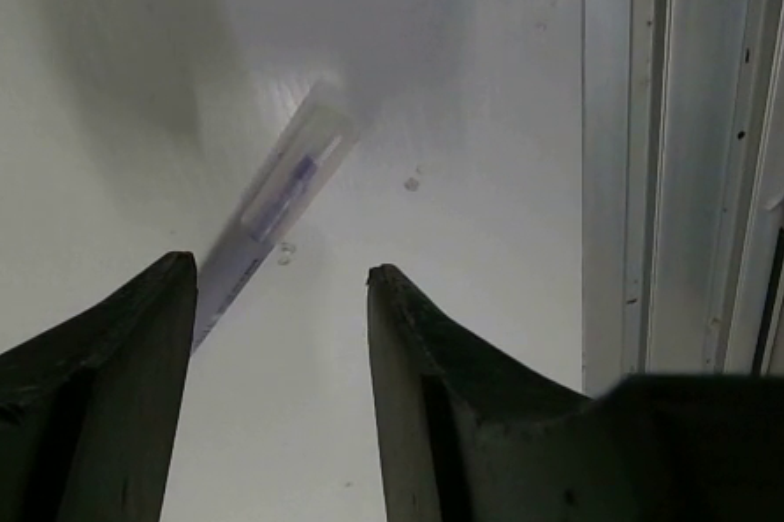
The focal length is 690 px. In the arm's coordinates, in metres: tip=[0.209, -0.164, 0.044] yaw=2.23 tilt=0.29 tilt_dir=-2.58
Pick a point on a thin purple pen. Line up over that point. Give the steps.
Thin purple pen: pixel (273, 188)
Going straight down, the gripper lands at: (279, 184)
Gap right in the picture ≈ -0.002 m
Gap up in the picture ≈ -0.001 m
Picture right, in the arm's axes = (cos(yaw), sin(yaw)) = (cos(2.23), sin(2.23)) = (-0.612, 0.790)
Picture up, in the arm's axes = (-sin(yaw), cos(yaw)) = (-0.790, -0.612)
Move = gap right × picture right + gap up × picture up = -0.002 × (-0.612, 0.790) + (-0.001) × (-0.790, -0.612) = (0.002, -0.001) m
New position = tip + move = (0.209, -0.164) + (0.002, -0.001) = (0.211, -0.165) m
Distance to move = √(0.002² + (-0.001)²) = 0.002 m
Lined up already (within 0.02 m)? 0.002 < 0.02, so yes
